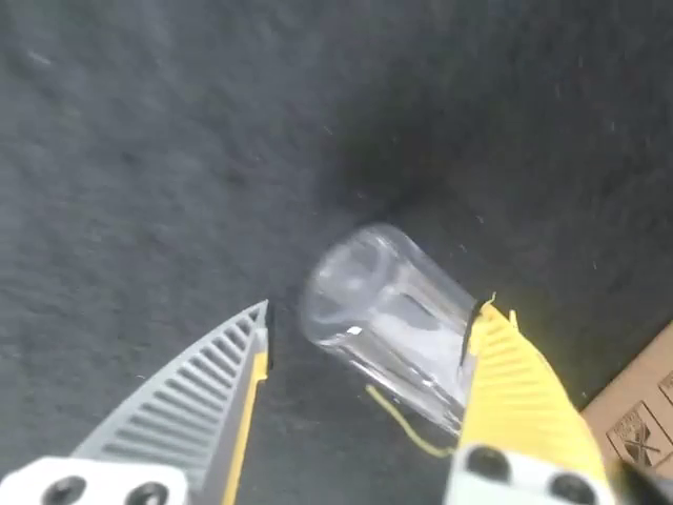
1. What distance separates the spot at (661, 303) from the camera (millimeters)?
The spot at (661, 303) sits about 175 mm away.
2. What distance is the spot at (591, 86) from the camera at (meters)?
Its depth is about 0.130 m.
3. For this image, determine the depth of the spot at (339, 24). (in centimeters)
Close to 11.9 cm.
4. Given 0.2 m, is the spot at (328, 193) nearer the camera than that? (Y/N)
Y
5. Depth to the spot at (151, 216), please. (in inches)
It's 5.7 in away.
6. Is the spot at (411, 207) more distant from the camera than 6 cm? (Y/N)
Y
